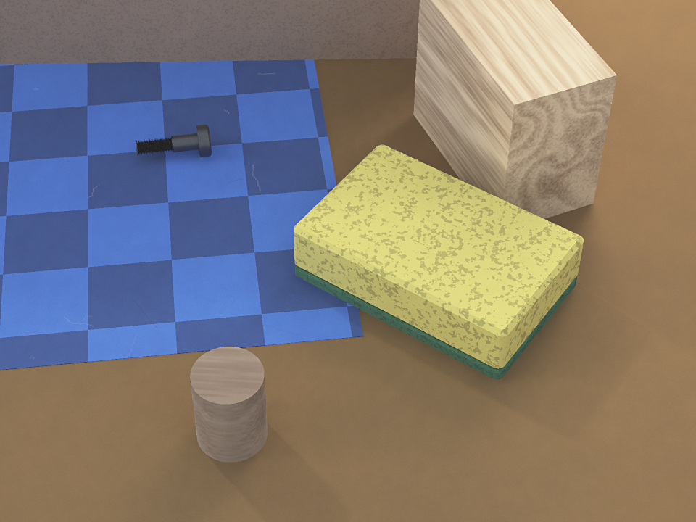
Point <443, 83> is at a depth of 0.645 metres.
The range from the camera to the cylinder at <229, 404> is 0.522 metres.
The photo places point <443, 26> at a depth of 0.626 metres.
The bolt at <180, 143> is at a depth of 0.660 metres.
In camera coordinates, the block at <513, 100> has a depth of 0.584 metres.
